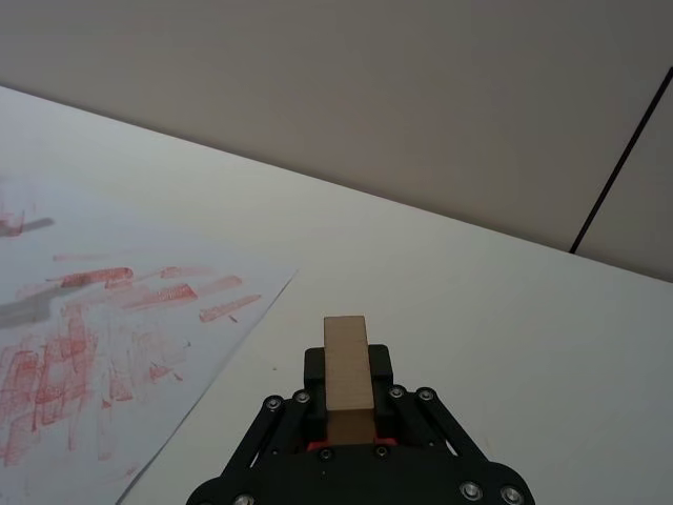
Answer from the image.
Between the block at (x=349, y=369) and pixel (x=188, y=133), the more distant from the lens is pixel (x=188, y=133).
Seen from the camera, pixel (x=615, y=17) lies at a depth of 26.7 cm.
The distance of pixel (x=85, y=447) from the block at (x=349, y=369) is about 13.7 cm.
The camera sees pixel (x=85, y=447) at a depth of 19.2 cm.
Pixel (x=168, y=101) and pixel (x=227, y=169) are 11.3 cm apart.
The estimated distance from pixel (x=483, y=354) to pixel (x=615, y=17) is 23.5 cm.
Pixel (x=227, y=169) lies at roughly 42.0 cm from the camera.
